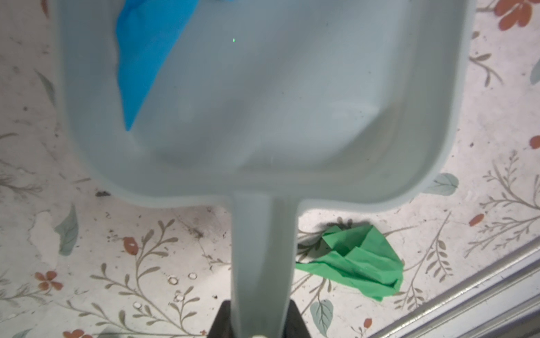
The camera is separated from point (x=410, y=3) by 0.094 meters.
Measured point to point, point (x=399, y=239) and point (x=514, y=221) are 0.065 meters apart.
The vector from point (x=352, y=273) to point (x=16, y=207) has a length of 0.171 meters.
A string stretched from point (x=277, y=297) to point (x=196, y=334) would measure 0.106 meters.
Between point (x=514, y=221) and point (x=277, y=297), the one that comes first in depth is point (x=277, y=297).
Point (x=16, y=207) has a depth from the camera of 0.107 meters.
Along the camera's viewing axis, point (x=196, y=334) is 0.145 meters out.
